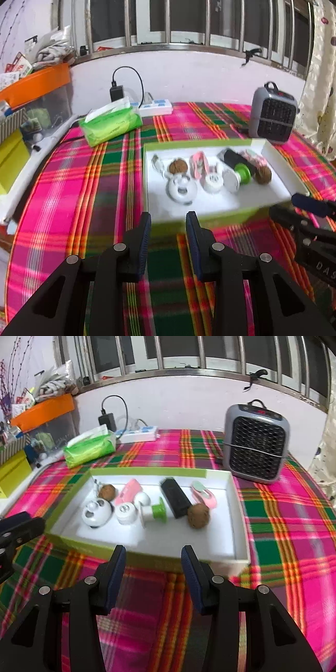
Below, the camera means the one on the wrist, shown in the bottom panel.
What depth does the camera see the black block at (176, 497) at?
Answer:
0.210 metres.
Along the viewing direction, how far away is the green-and-white spool at (154, 513)?
Answer:
0.188 metres.
What's the length of the vector from the spot at pixel (106, 401) to the green-and-white spool at (154, 513)?
Answer:
0.544 metres.
Depth-wise, which is further back, the green tissue pack at (90, 448) or the grey heater at (255, 441)?
Answer:
The green tissue pack.
Would you say the tray at (240, 517) lies more than 0.1 metres from where the camera is?
Answer:
Yep.
The spot at pixel (158, 598) — depth?
Answer:
0.136 metres.
How far is the spot at pixel (55, 408) from where the picture was taken?
Answer:
0.376 metres.
